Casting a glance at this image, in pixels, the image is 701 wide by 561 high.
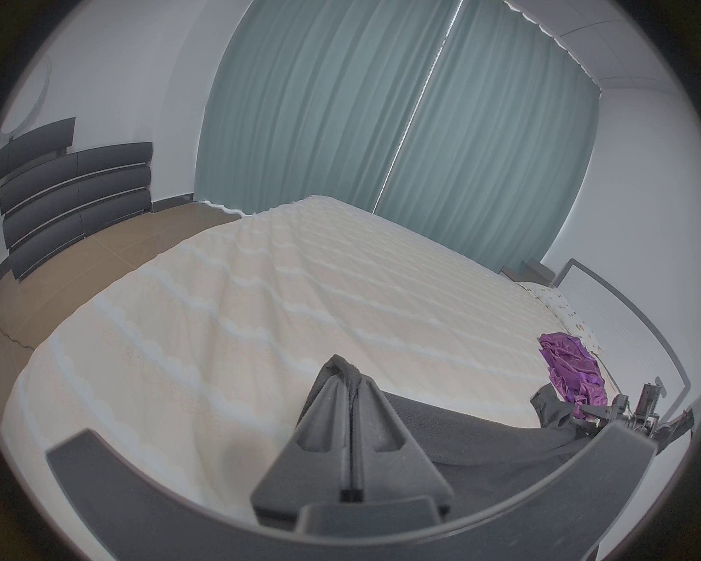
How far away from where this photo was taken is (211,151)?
1.24m

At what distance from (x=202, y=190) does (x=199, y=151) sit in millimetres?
379

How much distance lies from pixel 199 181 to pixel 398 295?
207.5cm

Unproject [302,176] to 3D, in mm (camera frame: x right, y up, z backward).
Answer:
(-371, 804, -1337)

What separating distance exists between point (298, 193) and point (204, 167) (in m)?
0.99

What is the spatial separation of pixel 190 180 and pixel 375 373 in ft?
6.98

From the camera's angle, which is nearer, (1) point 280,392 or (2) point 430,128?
(1) point 280,392

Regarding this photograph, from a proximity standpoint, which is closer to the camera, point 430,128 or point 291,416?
point 291,416

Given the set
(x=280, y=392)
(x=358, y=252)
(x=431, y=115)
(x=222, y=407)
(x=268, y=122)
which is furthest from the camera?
(x=268, y=122)

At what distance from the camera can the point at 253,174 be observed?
1355 millimetres

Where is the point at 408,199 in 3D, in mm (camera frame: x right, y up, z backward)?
(427, 595, -1301)

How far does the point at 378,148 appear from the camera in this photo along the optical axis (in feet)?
3.86

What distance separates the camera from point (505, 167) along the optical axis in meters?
1.06

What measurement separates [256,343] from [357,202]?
1.38 meters

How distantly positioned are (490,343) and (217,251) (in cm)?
55.7

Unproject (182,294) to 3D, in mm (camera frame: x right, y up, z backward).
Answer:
(-201, -17, -182)

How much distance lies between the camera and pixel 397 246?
0.67 meters

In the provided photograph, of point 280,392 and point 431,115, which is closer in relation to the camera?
point 280,392

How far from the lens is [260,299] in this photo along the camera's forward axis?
23.5 cm

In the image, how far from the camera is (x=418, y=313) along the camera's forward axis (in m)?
0.34

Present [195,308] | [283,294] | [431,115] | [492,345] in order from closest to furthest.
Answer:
[195,308]
[283,294]
[492,345]
[431,115]

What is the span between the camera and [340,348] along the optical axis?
0.22m

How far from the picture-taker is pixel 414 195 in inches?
50.54
